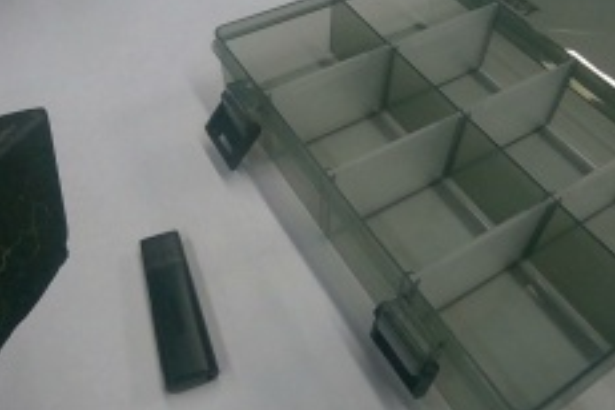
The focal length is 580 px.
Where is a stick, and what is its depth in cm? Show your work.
Position in the image: (179, 307)
Endpoints: (162, 235), (193, 387)
Size in the image = sqrt((193 - 162)**2 + (387 - 235)**2) = 155 px
Physical size ~ 5.9 cm
Distance = focal length * physical size / size in the image = 580 * 5.9 / 155 = 22.1 cm
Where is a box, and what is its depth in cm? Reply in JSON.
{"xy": [432, 166], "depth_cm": 24.3}
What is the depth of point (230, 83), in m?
0.247
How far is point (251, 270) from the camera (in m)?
0.227
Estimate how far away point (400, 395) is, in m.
0.195
